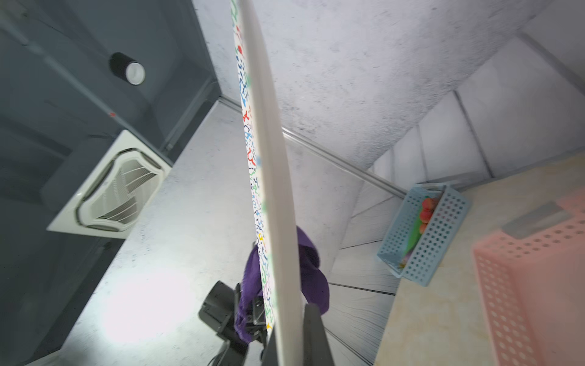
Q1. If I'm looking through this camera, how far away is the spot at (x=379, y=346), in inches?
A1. It's 25.1 inches away.

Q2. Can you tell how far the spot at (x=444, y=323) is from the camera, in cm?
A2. I'd say 47.3 centimeters.

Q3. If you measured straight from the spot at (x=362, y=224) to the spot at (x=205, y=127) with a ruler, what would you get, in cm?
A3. Approximately 68.2 centimeters.

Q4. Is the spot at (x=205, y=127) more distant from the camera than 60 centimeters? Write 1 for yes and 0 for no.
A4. 1

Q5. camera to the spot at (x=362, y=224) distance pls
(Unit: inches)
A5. Looks like 30.2 inches.

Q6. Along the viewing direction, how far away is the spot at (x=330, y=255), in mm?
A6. The camera is 731 millimeters from the spot at (x=330, y=255).

